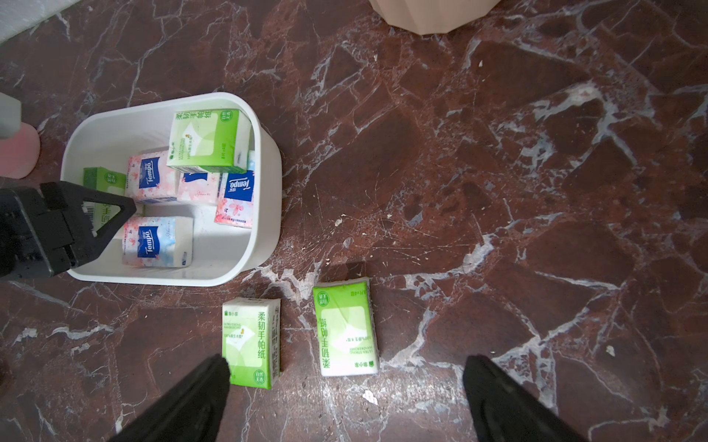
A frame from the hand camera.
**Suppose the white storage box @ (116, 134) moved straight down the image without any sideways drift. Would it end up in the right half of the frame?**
no

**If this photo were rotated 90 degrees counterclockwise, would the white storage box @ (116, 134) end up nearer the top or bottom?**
bottom

